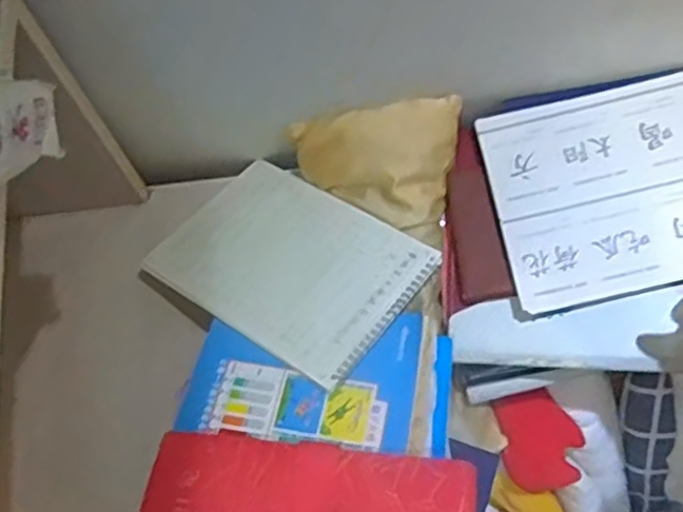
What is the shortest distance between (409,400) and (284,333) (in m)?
0.140

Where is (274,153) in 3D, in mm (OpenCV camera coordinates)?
(-80, -123, 849)

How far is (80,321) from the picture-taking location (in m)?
0.780

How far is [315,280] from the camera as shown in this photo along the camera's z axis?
0.725 metres

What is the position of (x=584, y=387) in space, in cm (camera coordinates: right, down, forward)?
(30.4, 16.4, 86.1)

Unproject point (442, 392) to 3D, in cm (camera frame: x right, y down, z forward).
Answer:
(9.8, 13.3, 68.1)

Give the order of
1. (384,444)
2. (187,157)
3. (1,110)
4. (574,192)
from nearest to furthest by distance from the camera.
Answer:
(1,110), (384,444), (574,192), (187,157)

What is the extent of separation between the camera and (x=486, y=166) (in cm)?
75.5

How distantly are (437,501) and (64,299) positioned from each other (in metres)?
0.462

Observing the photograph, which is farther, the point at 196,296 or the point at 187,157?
the point at 187,157

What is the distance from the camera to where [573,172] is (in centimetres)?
72.9

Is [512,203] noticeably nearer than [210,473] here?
No

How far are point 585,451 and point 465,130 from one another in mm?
460

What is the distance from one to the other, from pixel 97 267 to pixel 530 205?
48.2 centimetres

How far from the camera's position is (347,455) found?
1.998 ft

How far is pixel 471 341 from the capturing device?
0.732 meters

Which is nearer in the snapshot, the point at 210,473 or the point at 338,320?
the point at 210,473

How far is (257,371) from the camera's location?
684mm

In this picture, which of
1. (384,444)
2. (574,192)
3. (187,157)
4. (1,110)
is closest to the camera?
(1,110)

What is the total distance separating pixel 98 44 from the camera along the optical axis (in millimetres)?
657

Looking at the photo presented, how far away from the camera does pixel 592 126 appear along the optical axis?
0.736 m

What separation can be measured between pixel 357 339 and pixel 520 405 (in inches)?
10.56

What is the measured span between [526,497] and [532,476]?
0.298ft
